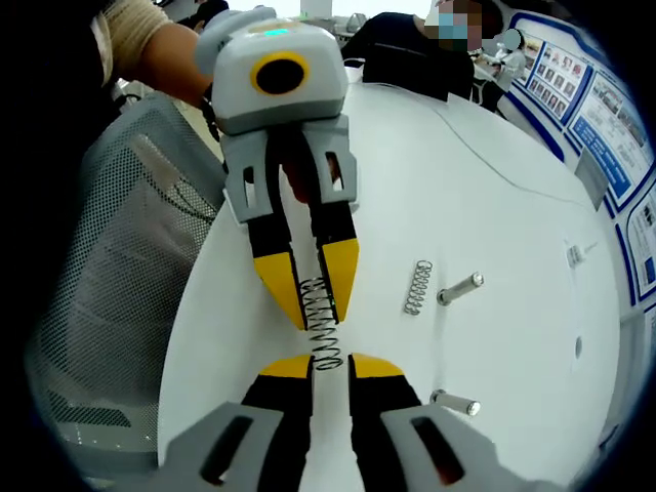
I'm wondering how far the spot at pixel x=326, y=436 is from the spot at pixel x=253, y=378. Report lengths in centimeters. Just the number.
8.0
I wonder if the spot at pixel x=265, y=360 is further away from the camera than the spot at pixel x=327, y=203. (yes/no)
yes
The spot at pixel x=416, y=290 is how far from the spot at pixel x=327, y=203 (centimeters)? Just the number.
12.7
Can you tell how far the spot at pixel x=417, y=222 is from the camera (centimeters)? Just the number.
22.5
How far away does the spot at pixel x=416, y=290 sit from the point where this was shot (centimeters)? Just the number.
19.1
Estimate how far from the lens the spot at pixel x=326, y=436 is. Report lengths in centimeters. Just the number.
13.3
Along the viewing direction, how far away is the spot at pixel x=172, y=141 (centimeters)? Just the number.
15.9
Estimate the camera's range to the spot at pixel x=253, y=378. Report lengths in centimeters. Just the number.
15.2
